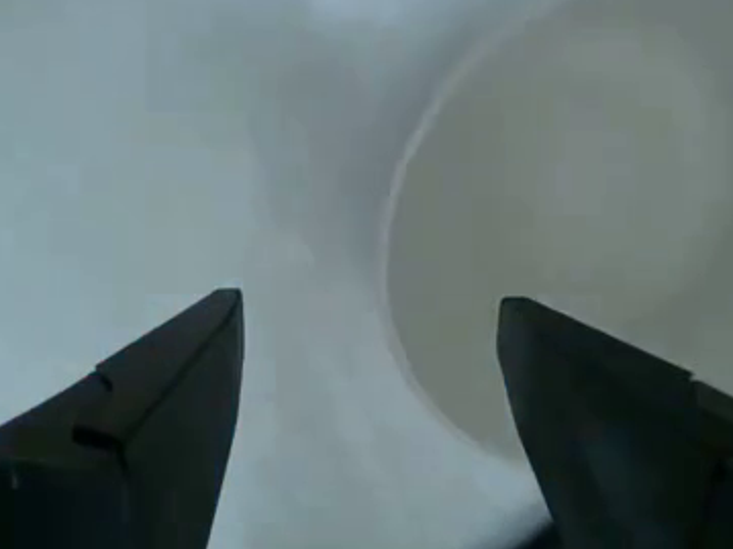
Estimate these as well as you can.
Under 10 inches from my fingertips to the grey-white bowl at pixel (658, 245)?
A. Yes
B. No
A

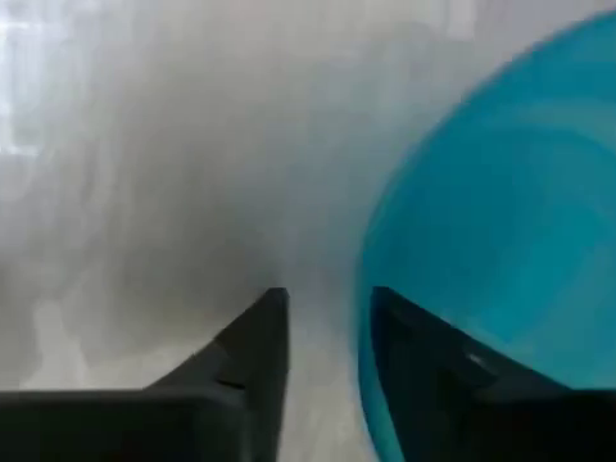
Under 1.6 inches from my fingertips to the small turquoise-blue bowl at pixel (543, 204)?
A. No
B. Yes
A

